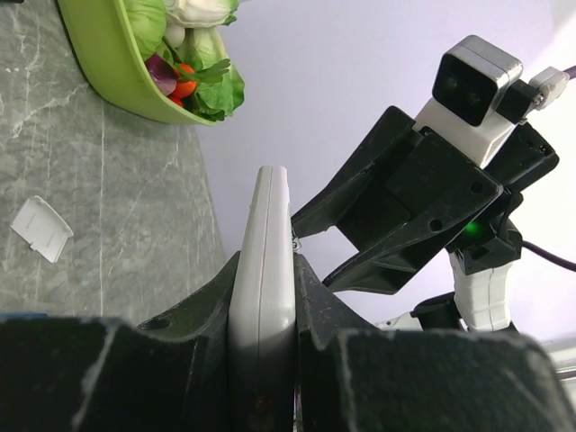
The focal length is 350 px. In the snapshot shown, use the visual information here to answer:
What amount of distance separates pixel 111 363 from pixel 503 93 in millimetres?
249

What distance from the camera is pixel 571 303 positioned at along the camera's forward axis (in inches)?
34.44

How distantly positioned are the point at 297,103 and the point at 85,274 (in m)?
0.647

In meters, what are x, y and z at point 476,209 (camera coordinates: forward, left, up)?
(0.212, -0.115, 0.005)

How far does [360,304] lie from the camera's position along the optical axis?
0.863 m

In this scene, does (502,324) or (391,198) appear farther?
(502,324)

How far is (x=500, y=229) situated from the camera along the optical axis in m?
0.324

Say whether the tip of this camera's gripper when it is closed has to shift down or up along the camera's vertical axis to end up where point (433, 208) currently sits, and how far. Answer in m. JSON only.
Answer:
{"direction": "up", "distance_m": 0.024}

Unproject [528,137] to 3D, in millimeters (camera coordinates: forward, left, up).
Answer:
(270, -188, 63)

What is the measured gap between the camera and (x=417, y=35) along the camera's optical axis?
828 millimetres

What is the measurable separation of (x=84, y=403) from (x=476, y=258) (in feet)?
1.224

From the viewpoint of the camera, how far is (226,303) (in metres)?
0.091

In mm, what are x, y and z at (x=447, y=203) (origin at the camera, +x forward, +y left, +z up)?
(217, -100, 9)

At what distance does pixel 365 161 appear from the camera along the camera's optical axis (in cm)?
24.1

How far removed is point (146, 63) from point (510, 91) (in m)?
0.415

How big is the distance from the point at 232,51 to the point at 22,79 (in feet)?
2.030

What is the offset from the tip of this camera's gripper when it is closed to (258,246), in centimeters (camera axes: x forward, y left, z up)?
(-4.8, 0.2, 1.0)

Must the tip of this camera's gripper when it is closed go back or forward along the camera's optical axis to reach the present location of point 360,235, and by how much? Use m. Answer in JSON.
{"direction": "forward", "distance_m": 0.122}

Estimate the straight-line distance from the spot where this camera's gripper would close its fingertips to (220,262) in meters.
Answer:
0.650

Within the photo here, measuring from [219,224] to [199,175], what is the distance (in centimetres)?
14.6

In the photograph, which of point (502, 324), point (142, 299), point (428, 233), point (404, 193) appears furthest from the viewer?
point (502, 324)

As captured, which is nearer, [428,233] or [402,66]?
[428,233]

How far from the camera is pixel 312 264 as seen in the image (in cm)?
85.3

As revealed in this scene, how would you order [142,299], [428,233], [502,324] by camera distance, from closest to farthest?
[428,233], [142,299], [502,324]

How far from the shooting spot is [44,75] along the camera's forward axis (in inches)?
13.26

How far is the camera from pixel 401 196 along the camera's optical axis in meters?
0.251

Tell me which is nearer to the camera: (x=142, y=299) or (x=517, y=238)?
(x=517, y=238)
